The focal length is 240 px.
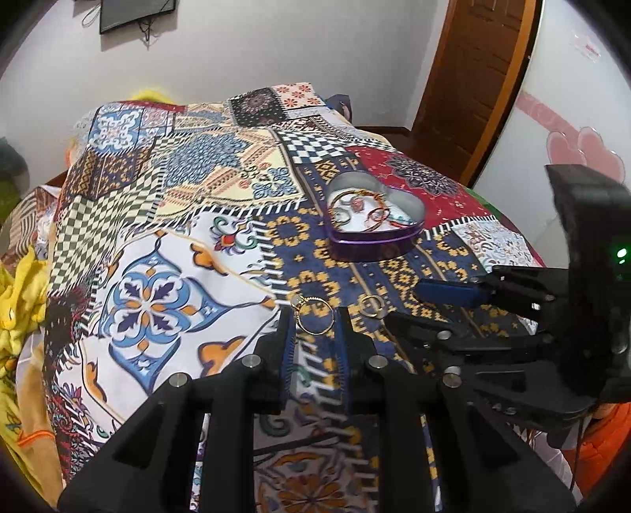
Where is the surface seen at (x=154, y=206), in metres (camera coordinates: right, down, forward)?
(-0.181, -0.053, 0.224)

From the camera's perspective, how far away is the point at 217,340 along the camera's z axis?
0.129 m

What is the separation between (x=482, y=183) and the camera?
0.995 metres

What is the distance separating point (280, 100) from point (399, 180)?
51.8 cm

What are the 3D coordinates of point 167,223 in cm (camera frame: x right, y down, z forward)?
(-14.8, -3.0, 20.7)

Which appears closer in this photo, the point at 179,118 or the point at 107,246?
the point at 107,246

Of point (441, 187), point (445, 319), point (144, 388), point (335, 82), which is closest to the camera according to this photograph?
point (144, 388)

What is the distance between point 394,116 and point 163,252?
2.220 m

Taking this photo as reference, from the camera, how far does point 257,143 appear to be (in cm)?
31.1

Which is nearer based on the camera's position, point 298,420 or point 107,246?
point 298,420

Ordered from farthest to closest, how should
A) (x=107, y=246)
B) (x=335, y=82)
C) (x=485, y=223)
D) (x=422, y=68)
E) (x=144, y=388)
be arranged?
(x=422, y=68), (x=335, y=82), (x=485, y=223), (x=107, y=246), (x=144, y=388)

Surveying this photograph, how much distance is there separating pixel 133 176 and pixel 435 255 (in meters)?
0.476

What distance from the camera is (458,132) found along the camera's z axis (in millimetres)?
1444

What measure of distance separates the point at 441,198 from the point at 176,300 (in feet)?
1.007

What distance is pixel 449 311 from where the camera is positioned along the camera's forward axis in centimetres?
17.7

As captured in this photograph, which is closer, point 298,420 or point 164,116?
point 298,420

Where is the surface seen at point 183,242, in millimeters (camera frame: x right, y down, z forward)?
(-114, -10, 187)

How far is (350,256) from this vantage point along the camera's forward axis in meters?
0.203

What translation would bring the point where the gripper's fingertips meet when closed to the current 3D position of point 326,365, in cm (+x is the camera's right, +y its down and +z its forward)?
(0.7, 3.5, 1.2)

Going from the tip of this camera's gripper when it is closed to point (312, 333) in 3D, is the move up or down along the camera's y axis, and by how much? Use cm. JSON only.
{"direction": "down", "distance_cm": 2.0}

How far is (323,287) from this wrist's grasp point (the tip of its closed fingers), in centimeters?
6.2

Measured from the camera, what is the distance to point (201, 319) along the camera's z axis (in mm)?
147

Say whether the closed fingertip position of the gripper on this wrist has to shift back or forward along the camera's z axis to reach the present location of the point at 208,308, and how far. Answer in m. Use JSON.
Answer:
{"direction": "forward", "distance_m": 0.027}

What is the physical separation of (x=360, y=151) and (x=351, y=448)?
0.355 meters

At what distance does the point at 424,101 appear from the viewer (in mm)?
1635

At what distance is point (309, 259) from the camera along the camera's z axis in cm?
20.9

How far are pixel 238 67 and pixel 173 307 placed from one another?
1.400m
